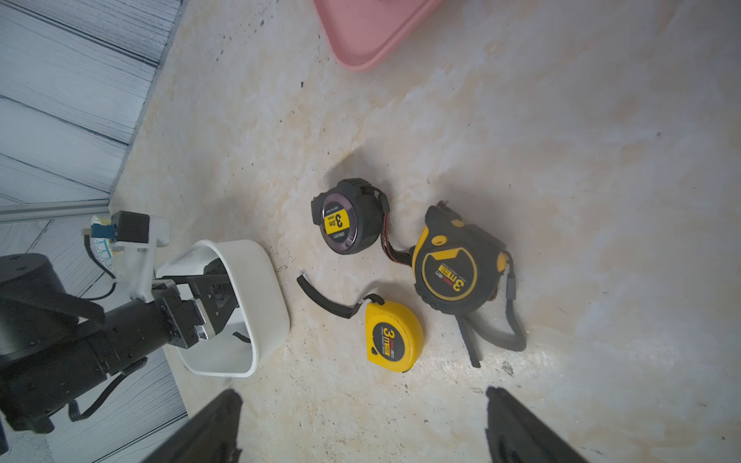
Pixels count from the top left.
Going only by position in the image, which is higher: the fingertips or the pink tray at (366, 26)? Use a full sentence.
In the image, the pink tray at (366, 26) appears higher than the fingertips.
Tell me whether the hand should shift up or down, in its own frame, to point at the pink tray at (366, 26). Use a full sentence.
For pointing at the pink tray at (366, 26), the required vertical shift in the tool frame is up.
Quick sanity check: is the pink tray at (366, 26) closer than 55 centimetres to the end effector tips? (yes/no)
yes
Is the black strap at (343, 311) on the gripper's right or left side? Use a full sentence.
The lateral correction needed for the black strap at (343, 311) is to the left.
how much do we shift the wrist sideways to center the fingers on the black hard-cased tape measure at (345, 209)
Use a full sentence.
In the left-right direction, the black hard-cased tape measure at (345, 209) is displaced from the claw by 1.8 centimetres left.
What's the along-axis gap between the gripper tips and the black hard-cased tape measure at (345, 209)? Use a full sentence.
Along the gripper's pointing direction, the black hard-cased tape measure at (345, 209) lies ahead of the fingertips by 14.5 centimetres.
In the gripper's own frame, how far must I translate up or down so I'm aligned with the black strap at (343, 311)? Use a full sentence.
The up/down move of the end effector in its own frame that lines it up with the black strap at (343, 311) is 10.2 centimetres down.
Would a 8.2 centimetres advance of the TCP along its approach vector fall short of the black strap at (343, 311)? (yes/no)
yes
